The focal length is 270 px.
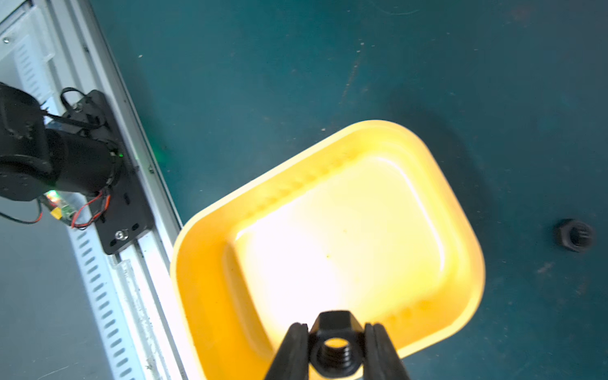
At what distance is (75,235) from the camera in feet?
1.225

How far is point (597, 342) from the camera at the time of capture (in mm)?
211

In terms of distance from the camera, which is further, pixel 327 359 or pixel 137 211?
pixel 137 211

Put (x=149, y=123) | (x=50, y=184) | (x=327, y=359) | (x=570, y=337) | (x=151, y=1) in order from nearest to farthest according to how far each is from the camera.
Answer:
(x=327, y=359) < (x=570, y=337) < (x=50, y=184) < (x=149, y=123) < (x=151, y=1)

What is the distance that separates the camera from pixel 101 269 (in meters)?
0.355

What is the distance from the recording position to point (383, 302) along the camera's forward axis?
0.259 metres

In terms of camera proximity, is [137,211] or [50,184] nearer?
[50,184]

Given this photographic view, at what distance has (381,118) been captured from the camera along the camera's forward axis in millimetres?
285

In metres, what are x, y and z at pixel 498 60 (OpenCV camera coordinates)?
(0.197, -0.122, 0.260)

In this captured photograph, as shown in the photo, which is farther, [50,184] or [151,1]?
[151,1]

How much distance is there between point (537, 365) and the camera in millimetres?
221

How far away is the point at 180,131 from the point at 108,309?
8.44 inches

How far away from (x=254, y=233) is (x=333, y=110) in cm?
15.4

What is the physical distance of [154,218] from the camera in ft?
1.127

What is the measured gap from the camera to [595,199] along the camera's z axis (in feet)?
0.732

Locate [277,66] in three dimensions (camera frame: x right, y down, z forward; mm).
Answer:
(-30, -138, 328)

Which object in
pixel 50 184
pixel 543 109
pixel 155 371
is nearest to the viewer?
pixel 543 109

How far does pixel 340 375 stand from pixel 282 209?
0.719 ft

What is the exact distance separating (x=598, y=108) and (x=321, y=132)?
26.2cm

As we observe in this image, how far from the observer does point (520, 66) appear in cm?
25.3

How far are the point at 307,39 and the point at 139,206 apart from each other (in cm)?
27.0

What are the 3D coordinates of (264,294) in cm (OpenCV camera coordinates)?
(-4.0, 10.2, 29.3)

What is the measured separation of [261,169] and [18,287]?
357mm
